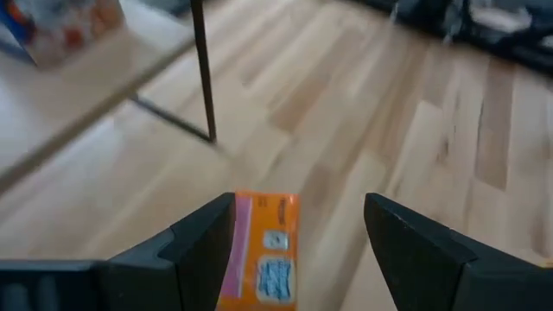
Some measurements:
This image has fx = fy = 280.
The alignment correction needed for the box at (48, 27) in the gripper's frame is 14.6 centimeters left and 7.2 centimeters up.
For the fingertips to be even with the box at (48, 27), the arm must advance 8.3 centimeters.
